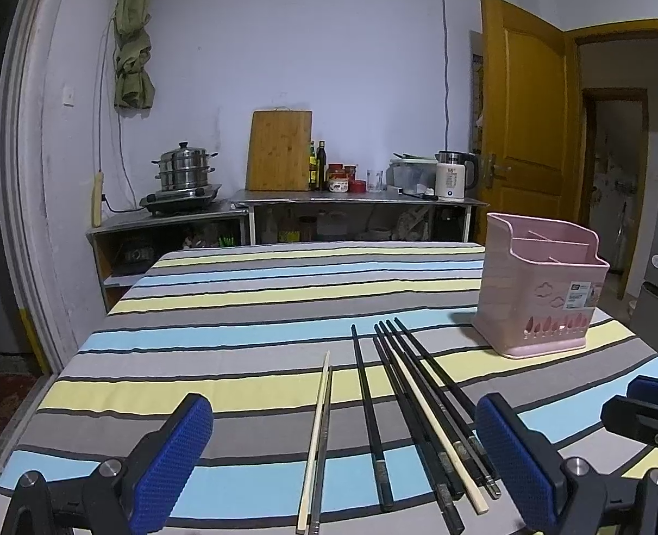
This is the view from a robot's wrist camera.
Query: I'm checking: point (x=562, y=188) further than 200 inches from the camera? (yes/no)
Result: No.
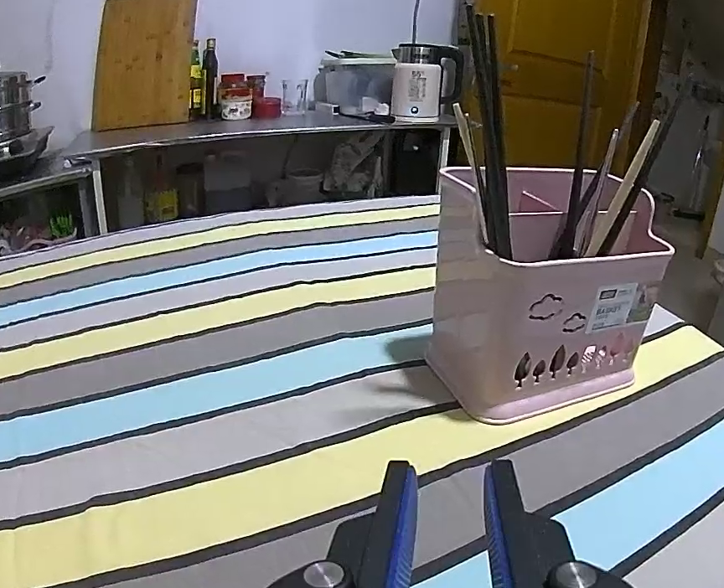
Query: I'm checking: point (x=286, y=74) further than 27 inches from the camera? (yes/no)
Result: Yes.
